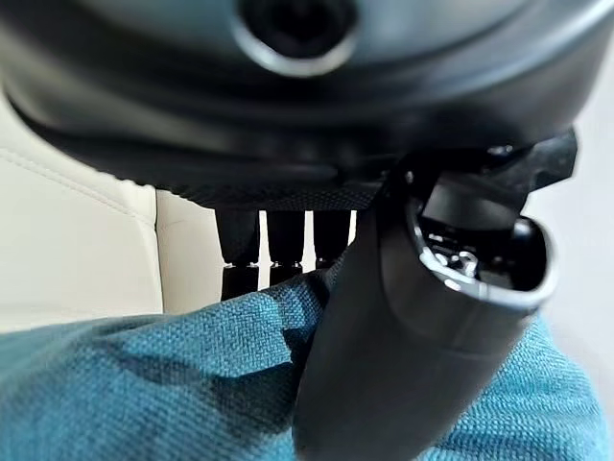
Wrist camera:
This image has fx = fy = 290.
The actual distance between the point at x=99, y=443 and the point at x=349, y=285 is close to 0.078 m.
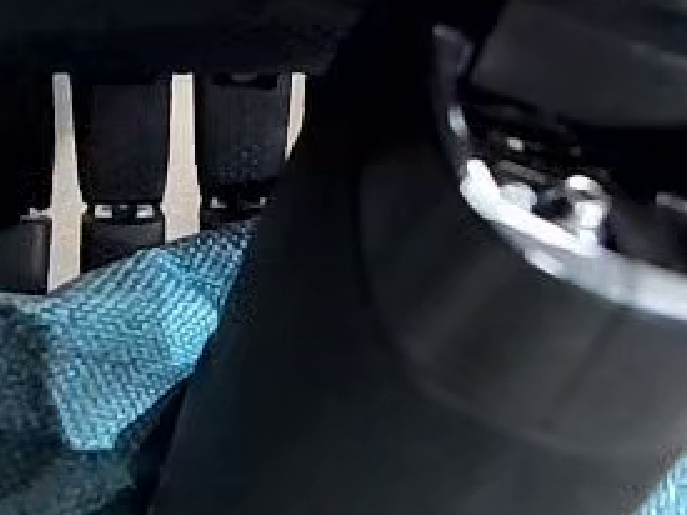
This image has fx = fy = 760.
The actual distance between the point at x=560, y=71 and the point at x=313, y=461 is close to 0.040 m.
